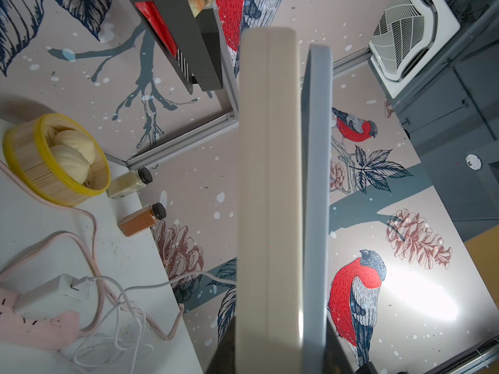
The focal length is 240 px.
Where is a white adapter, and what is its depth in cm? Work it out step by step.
Location: (54, 297)
Opposite edges: (44, 283), (59, 314)
Size in pixels = sqrt((59 - 44)^2 + (314 - 283)^2) = 34 px
True size ≈ 4.6 cm
Depth = focal length * true size / size in pixels = 240 * 4.6 / 34 = 32.5 cm
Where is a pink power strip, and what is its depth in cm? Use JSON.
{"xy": [54, 332], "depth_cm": 32.7}
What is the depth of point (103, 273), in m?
0.49
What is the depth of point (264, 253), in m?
0.07
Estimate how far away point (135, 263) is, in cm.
61.2
